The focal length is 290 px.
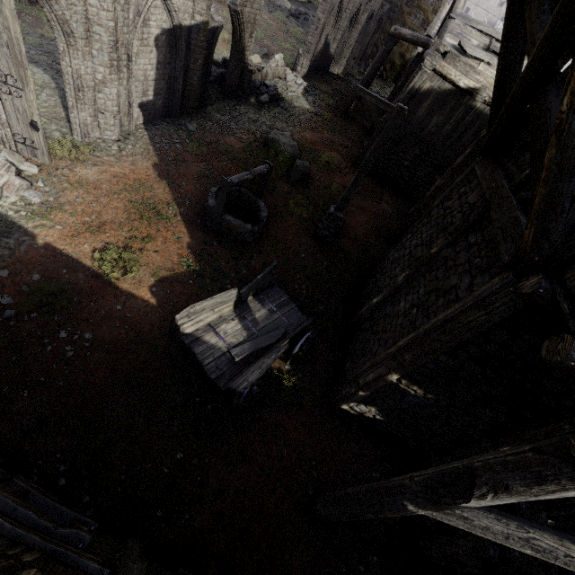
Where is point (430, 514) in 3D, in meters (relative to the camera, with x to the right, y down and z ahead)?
(1.83, 2.90, 3.67)

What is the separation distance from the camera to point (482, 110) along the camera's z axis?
492 inches

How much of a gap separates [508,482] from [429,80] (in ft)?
49.6

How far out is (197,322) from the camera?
6.23 metres

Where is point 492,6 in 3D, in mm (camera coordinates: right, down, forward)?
(35636, -48737, 49906)

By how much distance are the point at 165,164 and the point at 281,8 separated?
1385 inches

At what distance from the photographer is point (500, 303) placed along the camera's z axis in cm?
398

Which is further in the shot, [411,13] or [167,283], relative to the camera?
[411,13]

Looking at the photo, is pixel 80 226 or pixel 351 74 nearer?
pixel 80 226

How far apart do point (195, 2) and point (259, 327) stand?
37.3 feet

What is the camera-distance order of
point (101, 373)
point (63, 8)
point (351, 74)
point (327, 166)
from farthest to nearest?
1. point (351, 74)
2. point (327, 166)
3. point (63, 8)
4. point (101, 373)

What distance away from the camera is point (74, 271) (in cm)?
691

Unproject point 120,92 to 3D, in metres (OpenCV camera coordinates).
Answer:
(-5.54, -6.50, 9.56)

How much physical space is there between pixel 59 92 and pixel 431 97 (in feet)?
49.2

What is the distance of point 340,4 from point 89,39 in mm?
17984

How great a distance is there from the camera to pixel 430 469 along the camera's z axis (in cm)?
364

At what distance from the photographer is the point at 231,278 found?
27.8ft

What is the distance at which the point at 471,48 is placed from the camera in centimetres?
1181

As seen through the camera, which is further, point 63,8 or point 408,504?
point 63,8

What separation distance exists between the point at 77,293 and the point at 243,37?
13145 mm

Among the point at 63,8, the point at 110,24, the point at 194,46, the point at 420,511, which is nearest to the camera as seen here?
the point at 420,511

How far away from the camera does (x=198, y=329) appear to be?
6.33 m

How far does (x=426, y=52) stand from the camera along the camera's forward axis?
42.8ft
